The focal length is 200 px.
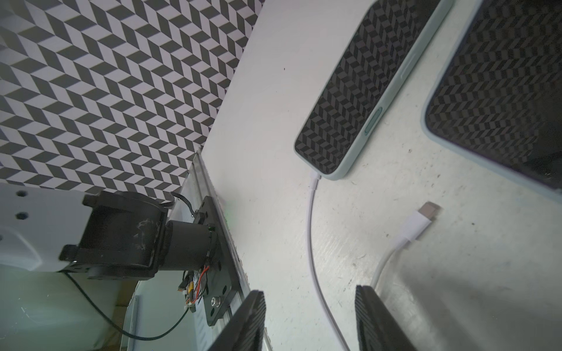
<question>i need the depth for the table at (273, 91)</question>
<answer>0.280 m</answer>
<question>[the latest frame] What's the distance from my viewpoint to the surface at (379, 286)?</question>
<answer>0.123 m</answer>
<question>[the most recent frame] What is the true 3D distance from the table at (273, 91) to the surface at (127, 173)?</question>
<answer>0.408 m</answer>
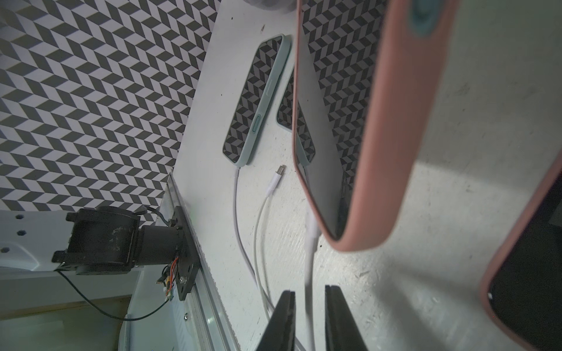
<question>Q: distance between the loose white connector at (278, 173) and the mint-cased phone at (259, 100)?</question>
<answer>0.094 m</answer>
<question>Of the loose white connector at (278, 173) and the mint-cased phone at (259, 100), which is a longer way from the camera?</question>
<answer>the mint-cased phone</answer>
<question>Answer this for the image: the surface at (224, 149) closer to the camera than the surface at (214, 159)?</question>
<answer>yep</answer>
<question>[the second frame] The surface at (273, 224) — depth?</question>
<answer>0.187 m</answer>
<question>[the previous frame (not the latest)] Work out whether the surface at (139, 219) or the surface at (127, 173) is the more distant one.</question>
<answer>the surface at (127, 173)</answer>
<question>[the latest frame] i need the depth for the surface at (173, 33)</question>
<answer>0.465 m</answer>
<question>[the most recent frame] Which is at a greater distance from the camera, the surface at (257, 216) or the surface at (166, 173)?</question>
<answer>the surface at (166, 173)</answer>
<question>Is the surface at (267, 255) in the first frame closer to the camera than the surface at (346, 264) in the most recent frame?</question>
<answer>nope</answer>
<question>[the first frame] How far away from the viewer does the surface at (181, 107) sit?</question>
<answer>0.437 m</answer>
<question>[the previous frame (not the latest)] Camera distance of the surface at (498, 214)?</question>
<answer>0.093 m</answer>
